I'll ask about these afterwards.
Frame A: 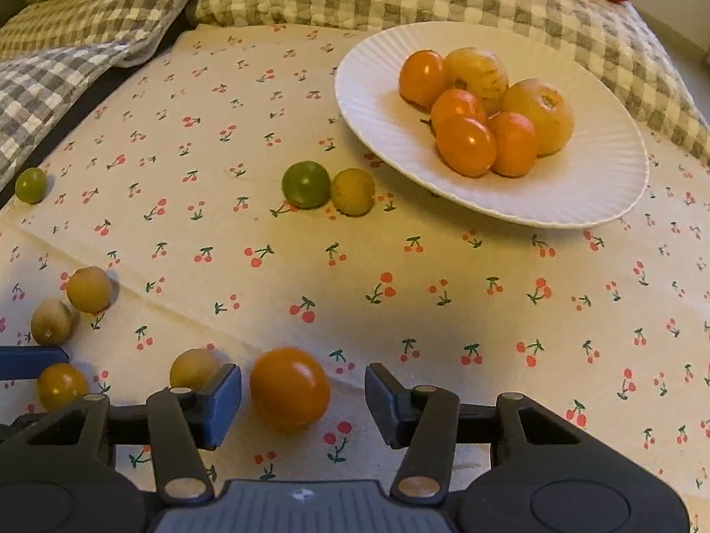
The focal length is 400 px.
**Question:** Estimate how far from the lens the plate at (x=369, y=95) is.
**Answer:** 22.6 cm

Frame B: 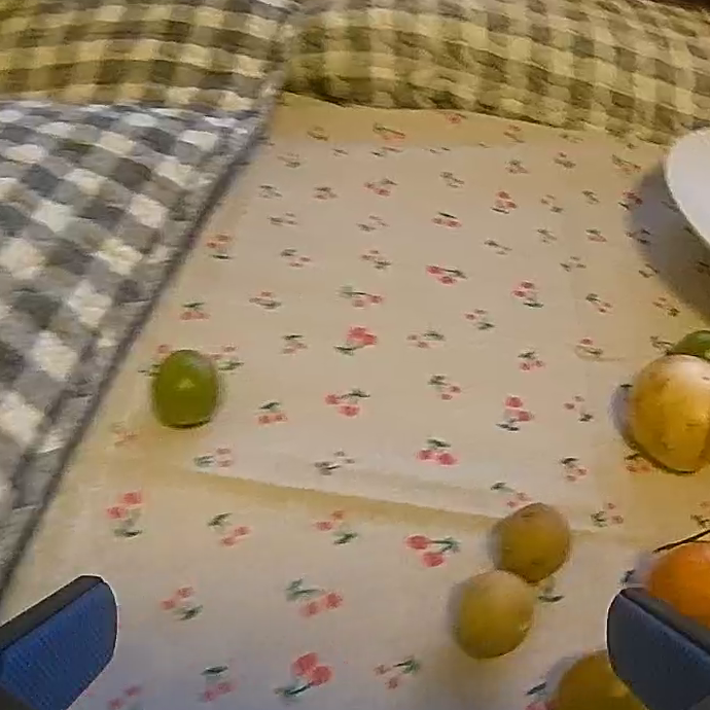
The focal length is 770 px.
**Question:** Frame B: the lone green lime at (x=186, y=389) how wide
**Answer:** 2.8 cm

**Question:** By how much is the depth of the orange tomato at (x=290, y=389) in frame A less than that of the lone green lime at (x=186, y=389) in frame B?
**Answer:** 15.3 cm

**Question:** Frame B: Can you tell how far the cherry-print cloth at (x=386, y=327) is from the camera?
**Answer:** 34.7 cm

